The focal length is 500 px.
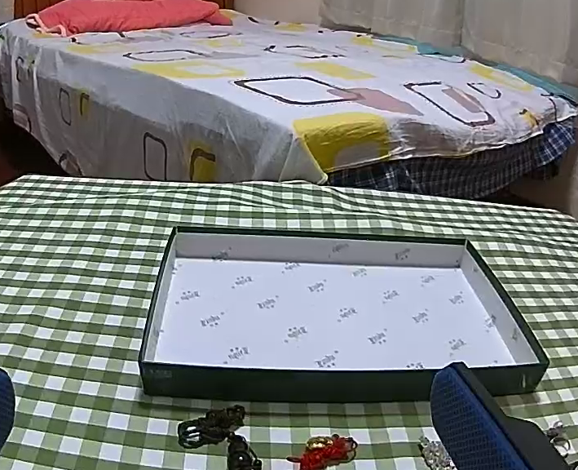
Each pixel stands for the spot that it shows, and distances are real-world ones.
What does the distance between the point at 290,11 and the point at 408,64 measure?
4.250 feet

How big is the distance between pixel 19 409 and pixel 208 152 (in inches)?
26.45

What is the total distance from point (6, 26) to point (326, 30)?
5.176 feet

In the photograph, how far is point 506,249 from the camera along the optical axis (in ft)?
2.03

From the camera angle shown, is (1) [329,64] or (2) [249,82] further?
(1) [329,64]

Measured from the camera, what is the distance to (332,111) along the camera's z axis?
34.78 inches

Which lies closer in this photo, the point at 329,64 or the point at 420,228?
the point at 420,228

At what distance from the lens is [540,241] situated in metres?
0.64

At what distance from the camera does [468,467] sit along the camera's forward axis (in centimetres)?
9.6

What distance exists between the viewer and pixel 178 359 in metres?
0.39

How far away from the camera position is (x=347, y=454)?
327 millimetres

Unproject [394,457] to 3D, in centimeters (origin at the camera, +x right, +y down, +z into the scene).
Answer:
(7.8, 15.6, 32.7)

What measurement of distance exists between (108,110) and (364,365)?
102.8 cm

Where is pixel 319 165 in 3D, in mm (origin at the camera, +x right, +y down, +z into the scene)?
(50, -113, 813)

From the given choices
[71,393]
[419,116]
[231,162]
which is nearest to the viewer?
[71,393]

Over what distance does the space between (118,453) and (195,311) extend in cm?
17.0

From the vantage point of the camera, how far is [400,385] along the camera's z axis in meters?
0.36

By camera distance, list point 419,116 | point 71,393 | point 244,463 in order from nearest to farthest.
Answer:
point 244,463, point 71,393, point 419,116

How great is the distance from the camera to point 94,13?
1972 millimetres

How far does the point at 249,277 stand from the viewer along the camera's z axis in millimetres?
510

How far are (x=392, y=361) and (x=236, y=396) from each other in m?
0.14

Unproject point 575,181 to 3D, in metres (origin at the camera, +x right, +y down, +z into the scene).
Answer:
(1.146, -0.203, 1.753)

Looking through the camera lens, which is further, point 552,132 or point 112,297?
point 552,132
